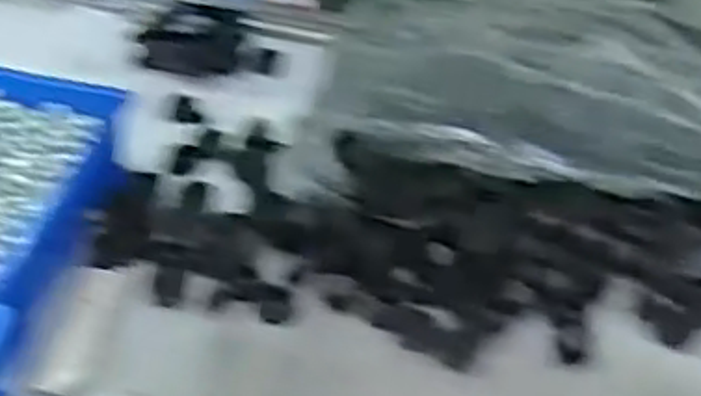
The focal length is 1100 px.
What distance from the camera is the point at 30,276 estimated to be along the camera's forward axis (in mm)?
565

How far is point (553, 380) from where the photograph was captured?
1.905 ft

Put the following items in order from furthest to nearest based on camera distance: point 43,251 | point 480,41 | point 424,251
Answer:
point 480,41
point 424,251
point 43,251

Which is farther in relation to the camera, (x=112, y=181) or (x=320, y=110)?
(x=320, y=110)

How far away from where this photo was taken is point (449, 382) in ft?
1.90

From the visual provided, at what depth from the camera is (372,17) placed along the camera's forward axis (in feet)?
2.63

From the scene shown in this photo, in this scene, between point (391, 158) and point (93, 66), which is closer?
point (391, 158)

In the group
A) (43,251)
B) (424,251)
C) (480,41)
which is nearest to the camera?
(43,251)

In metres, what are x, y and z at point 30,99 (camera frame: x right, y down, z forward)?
(-0.201, -0.062, 0.676)

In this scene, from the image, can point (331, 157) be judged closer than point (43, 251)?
No

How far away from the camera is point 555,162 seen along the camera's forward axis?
2.163 ft

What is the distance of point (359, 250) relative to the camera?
24.90 inches

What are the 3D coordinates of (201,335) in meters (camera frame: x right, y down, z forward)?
(-0.081, 0.075, 0.593)

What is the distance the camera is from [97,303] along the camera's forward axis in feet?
1.95

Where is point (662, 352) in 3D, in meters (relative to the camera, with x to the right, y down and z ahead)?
(0.165, 0.082, 0.603)

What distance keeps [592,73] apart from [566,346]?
0.18 meters

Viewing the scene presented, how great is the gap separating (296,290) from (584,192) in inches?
6.90

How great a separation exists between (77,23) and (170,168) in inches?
8.75

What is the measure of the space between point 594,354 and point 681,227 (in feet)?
0.31

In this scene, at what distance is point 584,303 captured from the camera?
2.053 feet

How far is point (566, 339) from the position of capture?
60.2 cm

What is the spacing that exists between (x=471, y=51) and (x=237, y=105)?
163mm

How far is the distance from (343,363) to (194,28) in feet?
1.08
